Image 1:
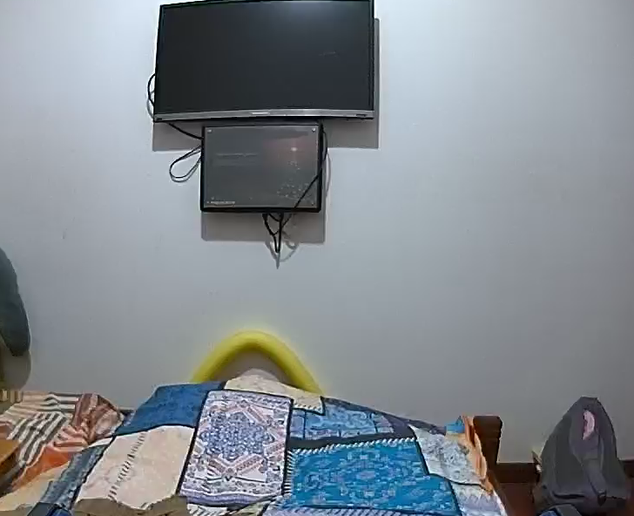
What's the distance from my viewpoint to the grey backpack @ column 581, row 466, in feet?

5.0 ft.

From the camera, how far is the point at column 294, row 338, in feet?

6.0 ft.

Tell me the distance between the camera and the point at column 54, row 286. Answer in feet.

6.0 ft.

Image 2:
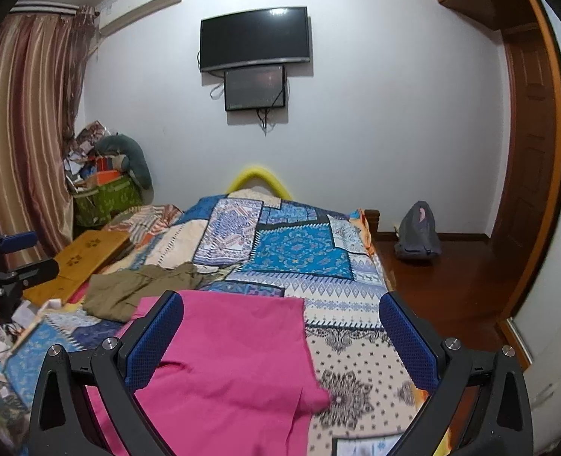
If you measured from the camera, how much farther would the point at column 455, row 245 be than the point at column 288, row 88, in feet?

0.9 ft.

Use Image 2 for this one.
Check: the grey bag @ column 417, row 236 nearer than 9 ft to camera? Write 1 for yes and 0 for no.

1

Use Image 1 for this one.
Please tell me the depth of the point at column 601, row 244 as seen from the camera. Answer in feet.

5.8 ft.

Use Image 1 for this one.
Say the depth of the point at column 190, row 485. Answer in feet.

2.6 ft.

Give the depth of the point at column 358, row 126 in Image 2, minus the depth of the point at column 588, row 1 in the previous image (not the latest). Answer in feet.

-1.1 ft.

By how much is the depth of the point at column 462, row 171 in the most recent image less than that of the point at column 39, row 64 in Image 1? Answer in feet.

1.4 ft.

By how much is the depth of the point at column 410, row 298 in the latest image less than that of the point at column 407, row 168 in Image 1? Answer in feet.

2.2 ft.

